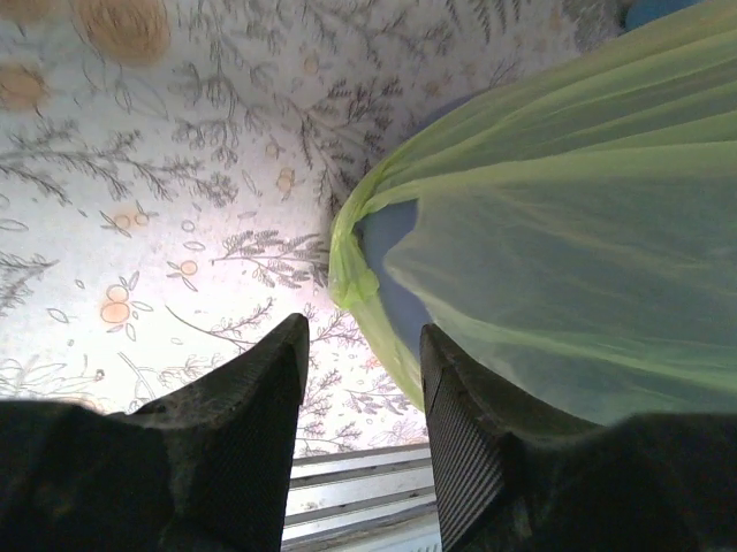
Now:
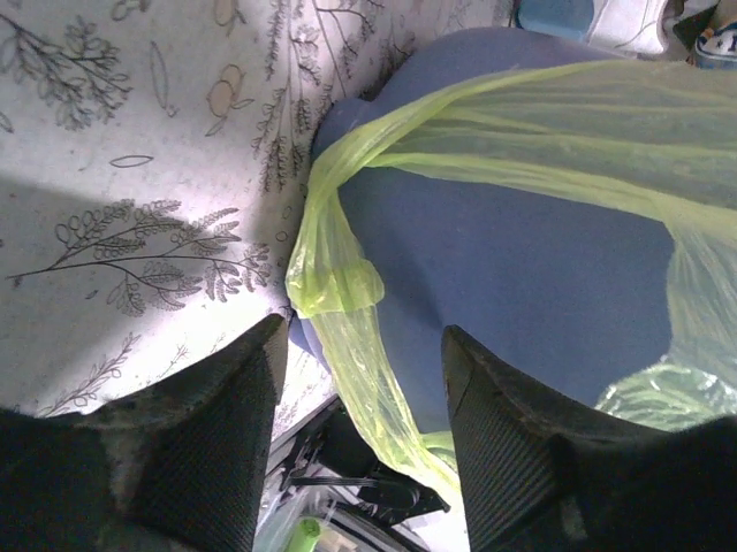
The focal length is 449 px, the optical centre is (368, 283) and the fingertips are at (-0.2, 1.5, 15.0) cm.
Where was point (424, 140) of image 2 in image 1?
[386, 183]
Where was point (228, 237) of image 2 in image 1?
[318, 250]
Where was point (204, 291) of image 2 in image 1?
[313, 280]
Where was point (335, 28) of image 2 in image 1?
[353, 131]
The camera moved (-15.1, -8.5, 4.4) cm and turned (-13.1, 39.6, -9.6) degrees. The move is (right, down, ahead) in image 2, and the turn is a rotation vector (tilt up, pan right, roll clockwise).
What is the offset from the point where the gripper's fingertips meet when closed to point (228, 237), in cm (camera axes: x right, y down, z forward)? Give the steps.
Same point in image 1: (318, 250)
Lens distortion: small
With the camera's turn undone = (318, 250) rotated by (13.1, -39.6, 9.6) degrees = (-91, 51)
Shift in x = -91 - 228 = -319 px
Pixels from centre = -91 - 368 = -459 px
Depth = (focal length * move right - pixels from centre * move ahead) / shift = (449 * (-15.1) - (-459) * 4.4) / (-319) = (-6779.9 - (-2019.6)) / (-319) = -4760.3 / (-319) = 14.9 cm
Right of the camera = (x - centre x) * depth / focal length = (228 - 368) * 14.9 / 449 = -4.6 cm
Down from the camera = (y - centre y) * depth / focal length = (237 - 283) * 14.9 / 449 = -1.5 cm
Offset = (right, down, depth) - fingertips = (-4.6, -1.5, 14.9) - (-0.2, 1.5, 15.0) = (-4.4, -3.0, -0.1) cm
Between the fingers? no
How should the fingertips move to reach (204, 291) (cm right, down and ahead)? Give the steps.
Same point in image 1: (313, 280)
Lens distortion: small
With the camera's turn undone = (313, 280) rotated by (13.1, -39.6, 9.6) degrees = (-105, 95)
Shift in x = -105 - 204 = -309 px
Pixels from centre = -105 - 368 = -473 px
Depth = (focal length * move right - pixels from centre * move ahead) / shift = (449 * (-15.1) - (-473) * 4.4) / (-309) = (-6779.9 - (-2081.2)) / (-309) = -4698.7 / (-309) = 15.2 cm
Right of the camera = (x - centre x) * depth / focal length = (204 - 368) * 15.2 / 449 = -5.6 cm
Down from the camera = (y - centre y) * depth / focal length = (291 - 283) * 15.2 / 449 = 0.3 cm
Offset = (right, down, depth) - fingertips = (-5.6, 0.3, 15.2) - (-0.2, 1.5, 15.0) = (-5.4, -1.2, 0.2) cm
Between the fingers? no
